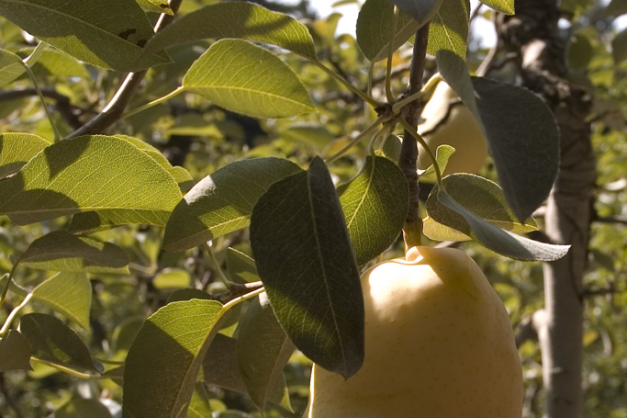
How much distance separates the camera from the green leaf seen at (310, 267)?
38 centimeters

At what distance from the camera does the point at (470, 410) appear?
41 centimeters

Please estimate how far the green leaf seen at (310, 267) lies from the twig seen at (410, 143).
8 centimeters

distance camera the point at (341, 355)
37 centimeters

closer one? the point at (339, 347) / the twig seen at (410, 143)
The point at (339, 347)

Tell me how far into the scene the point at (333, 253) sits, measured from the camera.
37 centimeters

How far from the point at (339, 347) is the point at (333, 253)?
3 centimeters

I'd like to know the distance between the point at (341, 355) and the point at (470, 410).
6 centimeters

